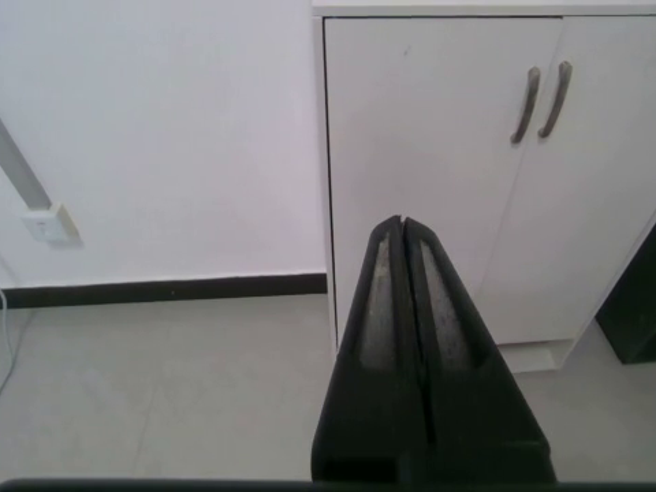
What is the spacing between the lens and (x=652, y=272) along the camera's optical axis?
97.5 centimetres

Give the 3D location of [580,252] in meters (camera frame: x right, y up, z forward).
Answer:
(0.464, -0.011, 0.784)

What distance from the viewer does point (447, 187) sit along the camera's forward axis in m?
0.657

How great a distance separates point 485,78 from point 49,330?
1256mm

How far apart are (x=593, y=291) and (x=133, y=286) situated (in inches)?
44.70

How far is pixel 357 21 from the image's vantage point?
1.591 ft

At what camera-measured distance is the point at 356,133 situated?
584mm

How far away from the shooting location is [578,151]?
0.625 meters

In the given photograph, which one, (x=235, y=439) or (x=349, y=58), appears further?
(x=235, y=439)

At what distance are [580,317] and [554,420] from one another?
0.279 metres

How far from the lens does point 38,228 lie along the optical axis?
108.2 cm

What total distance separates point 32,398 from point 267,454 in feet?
1.957

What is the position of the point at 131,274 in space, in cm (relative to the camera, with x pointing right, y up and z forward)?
(-52.1, -7.5, 124.1)

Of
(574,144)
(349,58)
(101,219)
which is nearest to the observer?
(349,58)

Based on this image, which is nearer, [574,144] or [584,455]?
[574,144]

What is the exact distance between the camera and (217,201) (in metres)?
1.073

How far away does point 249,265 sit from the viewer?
1.233 metres

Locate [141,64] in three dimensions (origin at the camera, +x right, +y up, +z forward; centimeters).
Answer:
(-34.0, 33.2, 85.1)

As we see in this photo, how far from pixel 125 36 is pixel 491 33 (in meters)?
0.640

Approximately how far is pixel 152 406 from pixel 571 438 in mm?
1004

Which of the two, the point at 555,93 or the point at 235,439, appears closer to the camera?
the point at 555,93

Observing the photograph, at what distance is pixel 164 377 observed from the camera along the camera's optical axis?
1150 millimetres

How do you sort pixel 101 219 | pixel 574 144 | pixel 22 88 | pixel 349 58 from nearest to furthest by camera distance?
pixel 349 58 → pixel 574 144 → pixel 22 88 → pixel 101 219
